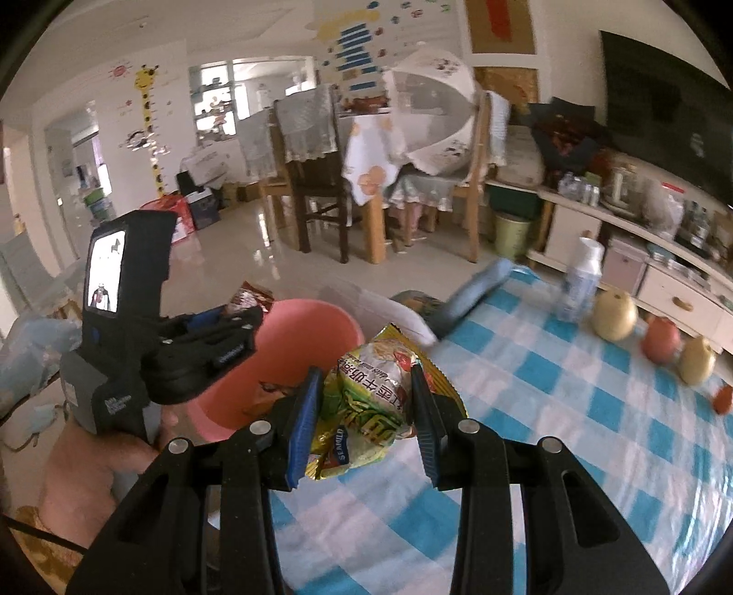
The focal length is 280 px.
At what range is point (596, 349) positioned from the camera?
313mm

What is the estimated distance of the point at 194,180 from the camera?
7.737 feet

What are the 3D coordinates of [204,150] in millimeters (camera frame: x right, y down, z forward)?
(-1742, -1622, 2298)

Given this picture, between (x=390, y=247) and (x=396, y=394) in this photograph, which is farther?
(x=390, y=247)

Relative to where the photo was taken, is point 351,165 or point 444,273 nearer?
point 351,165

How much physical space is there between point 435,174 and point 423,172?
0.288 ft

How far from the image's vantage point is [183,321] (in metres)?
0.20

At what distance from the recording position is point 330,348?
387mm

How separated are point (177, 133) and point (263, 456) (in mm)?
3428

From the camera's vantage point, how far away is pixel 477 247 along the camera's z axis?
1395 mm

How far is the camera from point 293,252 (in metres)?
1.72

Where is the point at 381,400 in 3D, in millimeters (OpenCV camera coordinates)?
(5, 36, 100)

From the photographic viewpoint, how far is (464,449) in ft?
0.23

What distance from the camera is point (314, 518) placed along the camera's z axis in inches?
7.46

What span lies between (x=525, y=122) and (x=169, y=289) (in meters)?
2.29

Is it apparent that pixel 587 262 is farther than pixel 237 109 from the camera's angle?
No

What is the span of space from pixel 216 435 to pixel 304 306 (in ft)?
0.69

